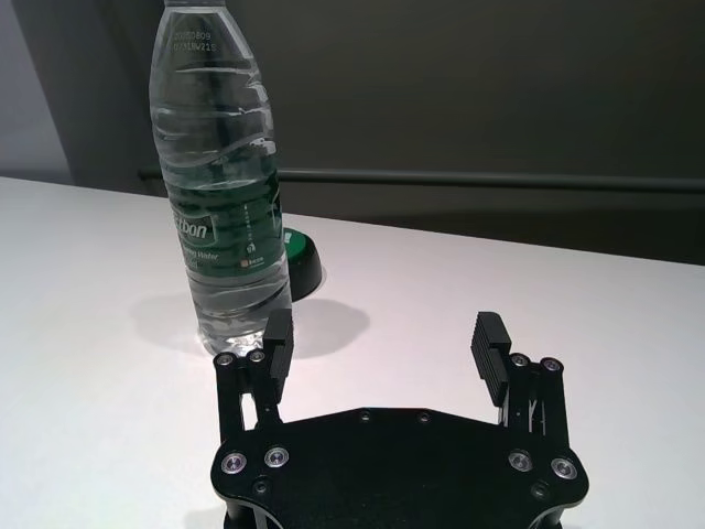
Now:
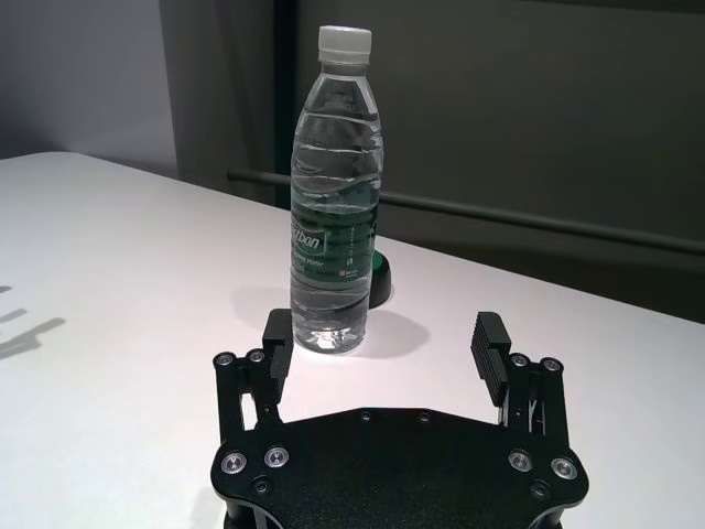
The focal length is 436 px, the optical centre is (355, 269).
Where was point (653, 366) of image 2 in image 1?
[617, 312]
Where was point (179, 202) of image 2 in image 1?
[73, 211]
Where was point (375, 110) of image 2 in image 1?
[249, 55]
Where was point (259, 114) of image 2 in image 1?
hidden
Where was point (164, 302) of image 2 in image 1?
[47, 332]
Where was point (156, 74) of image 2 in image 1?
[20, 65]
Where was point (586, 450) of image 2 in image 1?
hidden
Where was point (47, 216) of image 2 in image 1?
out of view
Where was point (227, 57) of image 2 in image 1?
[112, 41]
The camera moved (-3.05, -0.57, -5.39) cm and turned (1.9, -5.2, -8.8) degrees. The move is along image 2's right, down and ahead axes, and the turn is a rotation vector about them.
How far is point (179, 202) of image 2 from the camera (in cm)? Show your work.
In image 1: (73, 211)
Lens distortion: small
Without the rotation = (73, 211) rotated by (-1.9, 5.2, 8.8) degrees = (137, 191)
Parallax in x = 137 - 179 = -42 px
Pixels from centre = 137 - 355 = -218 px
Depth = (focal length · move right - pixels from centre · move ahead) / parallax = (436 · (-3.05) - (-218) · (-5.39)) / (-42) = (-1329.8 - 1175.02) / (-42) = -2504.82 / (-42) = 59.6 cm
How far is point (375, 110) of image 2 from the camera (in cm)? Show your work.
In image 1: (249, 55)
Lens distortion: small
Without the rotation = (249, 55) rotated by (-1.9, 5.2, 8.8) degrees = (323, 65)
Parallax in x = 323 - 375 = -52 px
Pixels from centre = 323 - 355 = -32 px
Depth = (focal length · move right - pixels from centre · move ahead) / parallax = (436 · (-3.05) - (-32) · (-5.39)) / (-52) = (-1329.8 - 172.48) / (-52) = -1502.28 / (-52) = 28.9 cm
